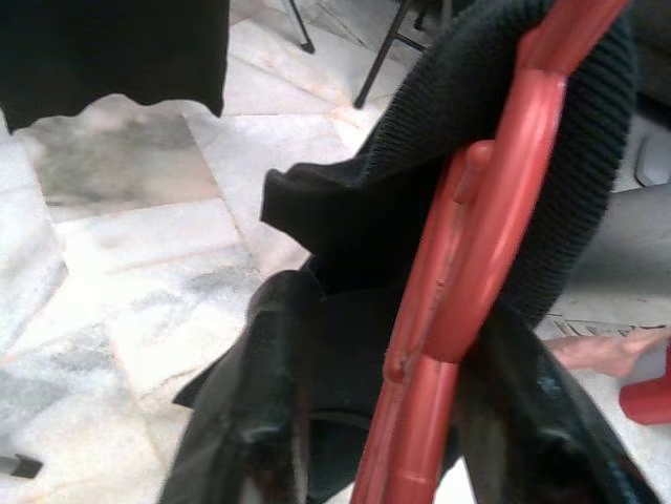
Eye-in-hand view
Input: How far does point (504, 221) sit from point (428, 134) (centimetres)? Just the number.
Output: 3.2
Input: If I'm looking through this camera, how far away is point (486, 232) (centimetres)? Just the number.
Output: 6.3
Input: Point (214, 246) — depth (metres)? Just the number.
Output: 0.865
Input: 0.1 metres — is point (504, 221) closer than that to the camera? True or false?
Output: True.
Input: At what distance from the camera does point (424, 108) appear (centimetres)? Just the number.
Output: 8.5
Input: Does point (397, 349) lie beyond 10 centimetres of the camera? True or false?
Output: False.
